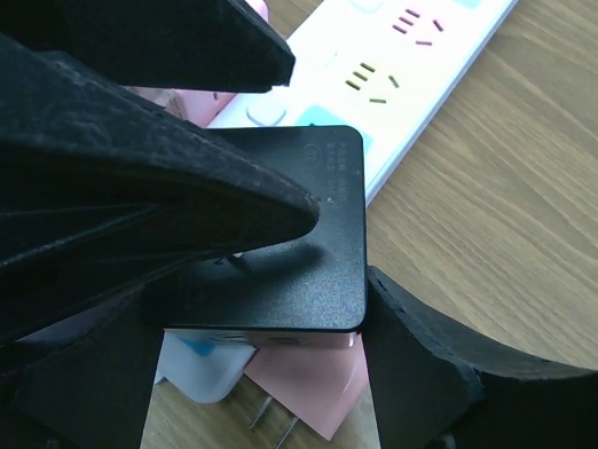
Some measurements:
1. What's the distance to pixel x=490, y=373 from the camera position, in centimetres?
The camera is 6.5 centimetres from pixel x=490, y=373.
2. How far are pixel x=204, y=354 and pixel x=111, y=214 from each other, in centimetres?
About 11.1 centimetres, straight-line.
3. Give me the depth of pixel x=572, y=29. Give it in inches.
Looks like 10.4 inches.
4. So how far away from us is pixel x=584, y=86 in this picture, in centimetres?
25.2 centimetres or so.
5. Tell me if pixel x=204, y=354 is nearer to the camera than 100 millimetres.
Nope
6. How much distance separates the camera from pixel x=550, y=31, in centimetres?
26.4 centimetres from the camera.
